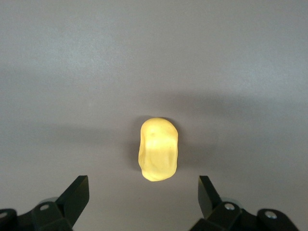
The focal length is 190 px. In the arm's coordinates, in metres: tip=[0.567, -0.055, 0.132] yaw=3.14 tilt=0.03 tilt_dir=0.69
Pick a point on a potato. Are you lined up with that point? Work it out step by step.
Potato: pixel (158, 149)
Spot straight below the gripper: (149, 159)
Error right in the image ≈ 0.013 m
Error up in the image ≈ 0.013 m
Image right, in the arm's axes = (cos(yaw), sin(yaw)) = (cos(3.14), sin(3.14)) = (-1.000, 0.002)
Image up, in the arm's axes = (-sin(yaw), cos(yaw)) = (-0.002, -1.000)
Move = error right × image right + error up × image up = 0.013 × (-1.000, 0.002) + 0.013 × (-0.002, -1.000) = (-0.013, -0.013) m
Goal = tip + move = (0.567, -0.055) + (-0.013, -0.013) = (0.554, -0.068) m
Distance to move = √((-0.013)² + (-0.013)²) = 0.018 m
Lined up (within 0.02 m)? 0.018 < 0.02, so yes
